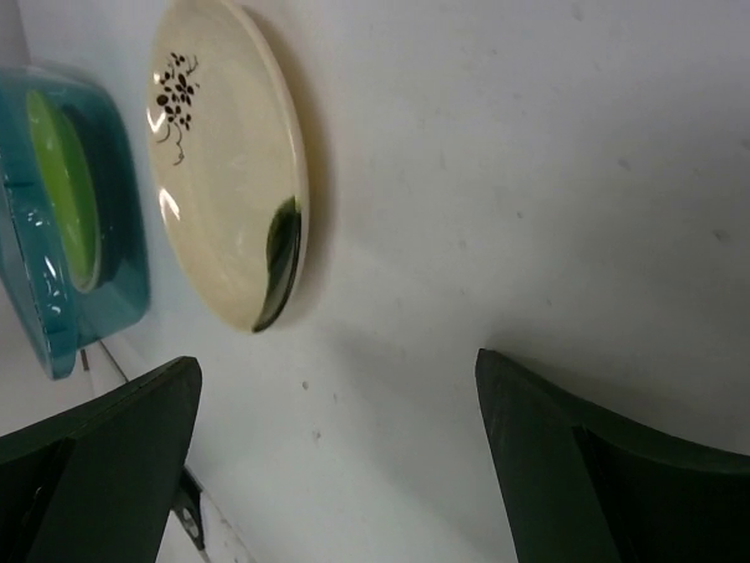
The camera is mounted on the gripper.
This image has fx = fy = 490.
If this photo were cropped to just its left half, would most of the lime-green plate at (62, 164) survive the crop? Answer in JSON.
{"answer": "yes"}
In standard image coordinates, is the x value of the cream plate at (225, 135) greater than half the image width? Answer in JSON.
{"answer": "no"}
